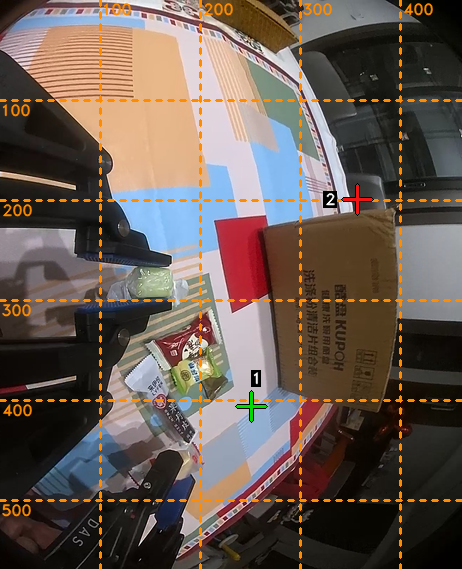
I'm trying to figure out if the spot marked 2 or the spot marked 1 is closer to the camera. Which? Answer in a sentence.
From the camera's viewpoint, the closer of the spot marked 2 and the spot marked 1 is the spot marked 1.
